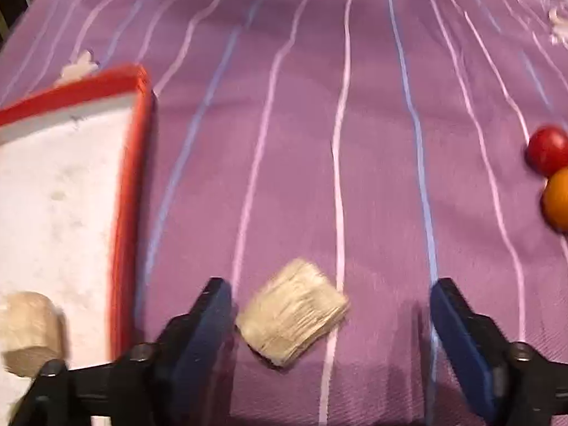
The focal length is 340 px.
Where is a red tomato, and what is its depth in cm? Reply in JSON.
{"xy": [551, 149], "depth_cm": 17.1}
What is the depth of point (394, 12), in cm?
28.6
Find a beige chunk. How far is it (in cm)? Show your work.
Location: (297, 305)
Opposite edges: (263, 286), (315, 339)
Size in the image = √((315 − 263)² + (339 − 286)²) = 74 px
True size ≈ 2.7 cm
Distance = focal length × true size / size in the image = 340 × 2.7 / 74 = 12.4 cm
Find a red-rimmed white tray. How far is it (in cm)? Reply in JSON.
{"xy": [55, 221], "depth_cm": 14.4}
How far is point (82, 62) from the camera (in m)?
0.23
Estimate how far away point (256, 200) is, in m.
0.16
